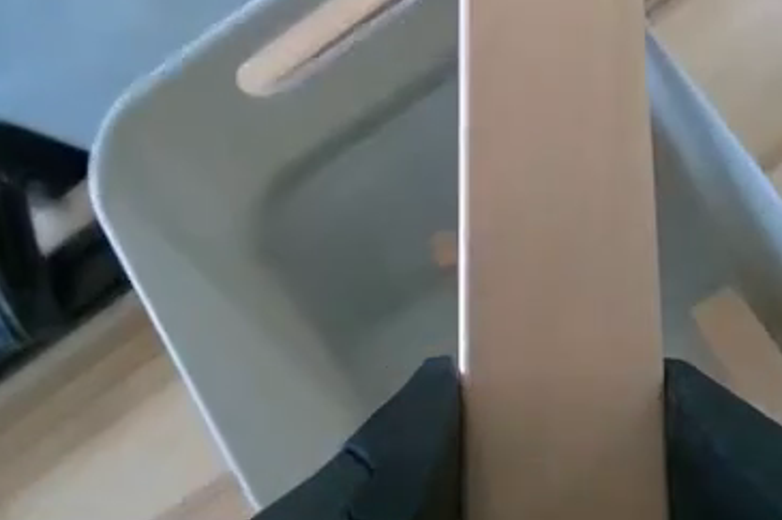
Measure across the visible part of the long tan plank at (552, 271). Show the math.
Physical size ≈ 2.7 cm
Opposite edges: (459, 276), (656, 267)
Size in pixels = √((656 − 459)² + (276 − 267)²) = 197 px
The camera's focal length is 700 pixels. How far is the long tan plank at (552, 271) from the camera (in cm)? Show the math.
Depth = focal length × physical size ÷ size in pixels = 700 × 2.7 ÷ 197 = 9.6 cm
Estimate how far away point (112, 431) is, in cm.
24.6
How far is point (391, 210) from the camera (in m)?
0.233
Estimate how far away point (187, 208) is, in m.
0.192
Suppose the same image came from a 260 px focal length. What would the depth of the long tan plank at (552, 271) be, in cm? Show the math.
Depth = focal length × physical size ÷ size in pixels = 260 × 2.7 ÷ 197 = 3.6 cm
